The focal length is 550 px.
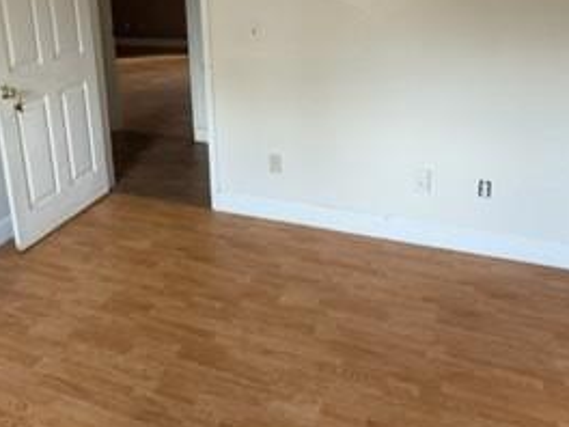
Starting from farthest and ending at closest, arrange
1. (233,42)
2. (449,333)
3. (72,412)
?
(233,42), (449,333), (72,412)

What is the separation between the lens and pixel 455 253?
2957 mm

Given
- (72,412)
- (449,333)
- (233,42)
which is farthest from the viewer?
(233,42)

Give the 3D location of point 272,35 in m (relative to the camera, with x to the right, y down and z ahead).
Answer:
(-0.07, -0.95, 2.81)

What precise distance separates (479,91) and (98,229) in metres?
2.15

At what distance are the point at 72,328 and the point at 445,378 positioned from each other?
1.46 m

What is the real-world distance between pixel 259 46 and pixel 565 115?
1480mm

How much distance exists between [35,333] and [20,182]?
0.84 m

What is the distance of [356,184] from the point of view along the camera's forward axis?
303 cm

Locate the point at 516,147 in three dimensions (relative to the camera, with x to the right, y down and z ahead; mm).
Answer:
(1060, -331, 2663)

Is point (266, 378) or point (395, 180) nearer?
point (266, 378)

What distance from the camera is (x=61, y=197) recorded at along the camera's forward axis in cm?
312

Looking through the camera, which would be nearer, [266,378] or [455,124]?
[266,378]

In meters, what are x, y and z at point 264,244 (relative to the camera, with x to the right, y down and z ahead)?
(-0.12, 0.14, 3.03)

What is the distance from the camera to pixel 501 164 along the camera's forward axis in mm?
2721

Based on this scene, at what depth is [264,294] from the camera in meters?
2.63

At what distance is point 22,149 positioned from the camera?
275 centimetres

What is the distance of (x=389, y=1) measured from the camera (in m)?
2.54

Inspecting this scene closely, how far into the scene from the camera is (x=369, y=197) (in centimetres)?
304

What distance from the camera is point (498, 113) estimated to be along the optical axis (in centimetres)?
262

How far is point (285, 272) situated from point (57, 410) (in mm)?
1173

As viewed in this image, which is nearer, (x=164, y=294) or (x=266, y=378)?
(x=266, y=378)

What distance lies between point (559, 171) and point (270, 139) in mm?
1409
